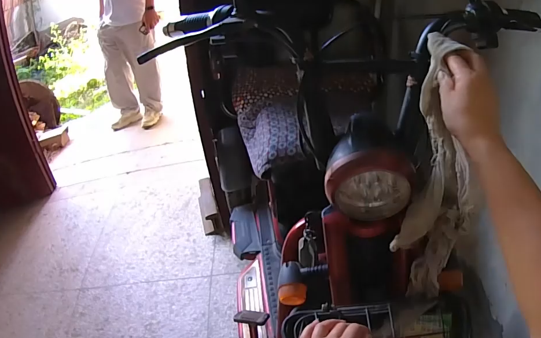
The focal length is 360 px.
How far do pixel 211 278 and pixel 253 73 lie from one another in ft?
2.534

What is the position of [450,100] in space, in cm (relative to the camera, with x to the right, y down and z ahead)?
(18.1, -7.8, 33.3)

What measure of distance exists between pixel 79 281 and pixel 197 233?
24.81 inches

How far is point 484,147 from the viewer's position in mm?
292

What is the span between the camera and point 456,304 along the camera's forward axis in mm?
454

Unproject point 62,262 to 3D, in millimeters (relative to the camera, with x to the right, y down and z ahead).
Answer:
(-1100, 395, 1553)

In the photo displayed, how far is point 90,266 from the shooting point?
149.3 cm

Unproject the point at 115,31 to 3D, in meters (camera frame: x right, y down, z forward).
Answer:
(-1.164, -1.001, 2.266)

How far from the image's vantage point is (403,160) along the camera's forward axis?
0.390 meters

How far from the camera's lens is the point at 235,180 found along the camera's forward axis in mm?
1342

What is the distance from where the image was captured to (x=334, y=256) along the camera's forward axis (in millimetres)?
498

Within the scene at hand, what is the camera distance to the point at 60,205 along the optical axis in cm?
192.4

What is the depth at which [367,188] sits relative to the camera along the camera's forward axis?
1.482 feet

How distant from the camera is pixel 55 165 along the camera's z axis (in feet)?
7.933
